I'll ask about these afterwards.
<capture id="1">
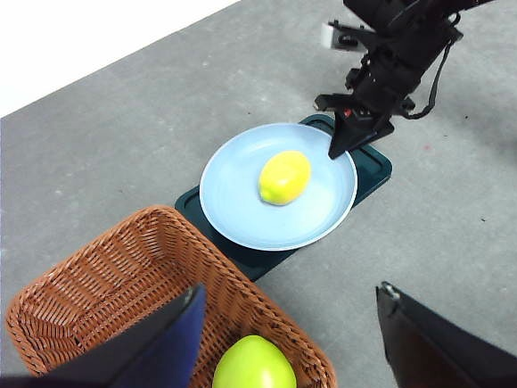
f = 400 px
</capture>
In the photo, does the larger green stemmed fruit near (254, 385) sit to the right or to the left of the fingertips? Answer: left
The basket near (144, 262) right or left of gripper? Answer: left
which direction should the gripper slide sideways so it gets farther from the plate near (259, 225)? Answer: right
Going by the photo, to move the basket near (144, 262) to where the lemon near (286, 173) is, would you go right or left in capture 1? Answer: right
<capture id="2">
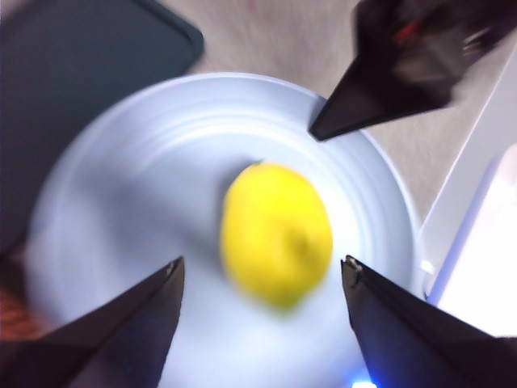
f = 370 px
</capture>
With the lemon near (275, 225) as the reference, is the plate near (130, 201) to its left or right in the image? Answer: left
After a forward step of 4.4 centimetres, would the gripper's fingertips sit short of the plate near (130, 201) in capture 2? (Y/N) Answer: Y
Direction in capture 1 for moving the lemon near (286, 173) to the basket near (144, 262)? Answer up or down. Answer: down
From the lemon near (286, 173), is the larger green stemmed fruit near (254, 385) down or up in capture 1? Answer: down
